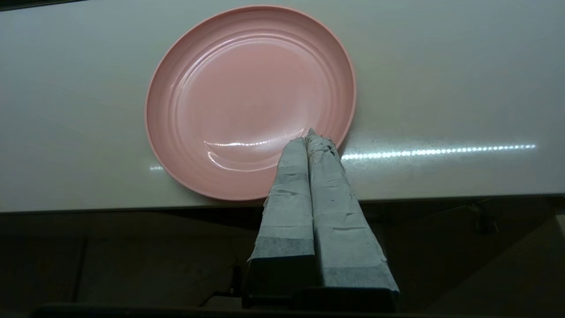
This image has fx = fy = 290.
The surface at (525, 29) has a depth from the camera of 261 millimetres.
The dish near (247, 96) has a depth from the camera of 281 millimetres.
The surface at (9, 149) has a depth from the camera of 305 millimetres.
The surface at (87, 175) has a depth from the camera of 281 millimetres.
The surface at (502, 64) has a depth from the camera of 255 millimetres.
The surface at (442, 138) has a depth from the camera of 243 millimetres.
